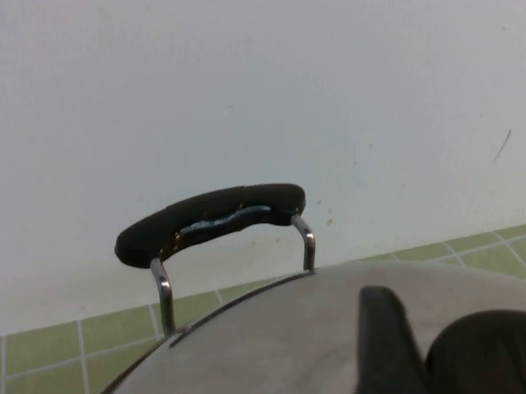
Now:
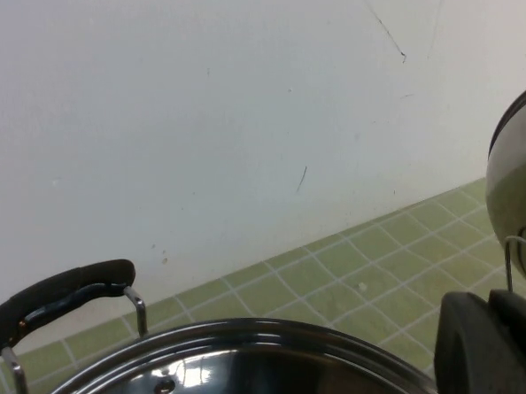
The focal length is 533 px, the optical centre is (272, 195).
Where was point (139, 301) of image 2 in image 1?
[308, 233]
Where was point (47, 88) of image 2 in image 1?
[226, 2]
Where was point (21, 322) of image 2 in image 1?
[176, 234]
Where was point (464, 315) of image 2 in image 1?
on the gripper
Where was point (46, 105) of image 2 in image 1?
[224, 22]
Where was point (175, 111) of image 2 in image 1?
[361, 42]
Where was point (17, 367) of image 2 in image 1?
[165, 283]
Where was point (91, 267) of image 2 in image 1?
[257, 188]
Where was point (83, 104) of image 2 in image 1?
[262, 23]
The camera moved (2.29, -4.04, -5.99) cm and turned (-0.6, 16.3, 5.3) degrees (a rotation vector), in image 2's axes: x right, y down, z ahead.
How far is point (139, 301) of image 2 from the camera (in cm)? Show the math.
Same point in image 1: (308, 233)
Lens distortion: small
Corrected for the turn = (308, 233) rotated by (0.6, -16.3, -5.3) degrees = (158, 232)
Shift in y = 232 - 301 = -69 px
Pixels from centre = 232 - 195 = 37 px
Depth = (focal length * move down - pixels from centre * move ahead) / shift = (533 * (-4.04) - 37 * (-5.99)) / (-69) = (-2153.32 - (-221.63)) / (-69) = -1931.69 / (-69) = 28.0 cm
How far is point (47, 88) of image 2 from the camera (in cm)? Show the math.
Same point in image 1: (226, 2)
Lens distortion: small
Corrected for the turn = (226, 2) rotated by (0.6, -16.3, -5.3) degrees = (45, -6)
Shift in y = -6 - 88 = -94 px
Pixels from centre = -6 - 195 = -201 px
Depth = (focal length * move down - pixels from centre * move ahead) / shift = (533 * (-4.04) - (-201) * (-5.99)) / (-94) = (-2153.32 - 1203.99) / (-94) = -3357.31 / (-94) = 35.7 cm
